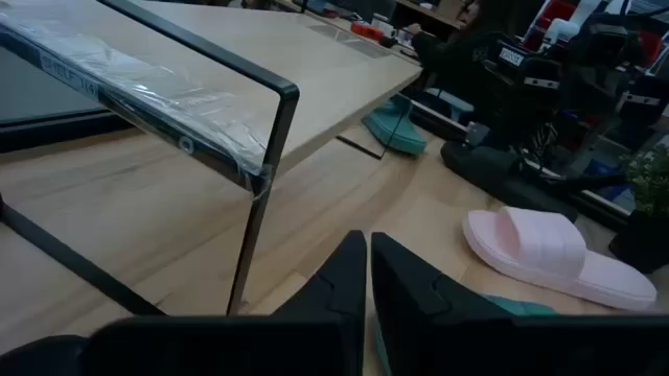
The front-to-back separation from pixel (72, 100) back to pixel (584, 220) is 270mm.
Pixel (96, 234) and pixel (463, 216) are 423mm apart.
The camera is separated from pixel (70, 200) by 271mm.
From the viewpoint of this photo, pixel (463, 216) is 475mm away.
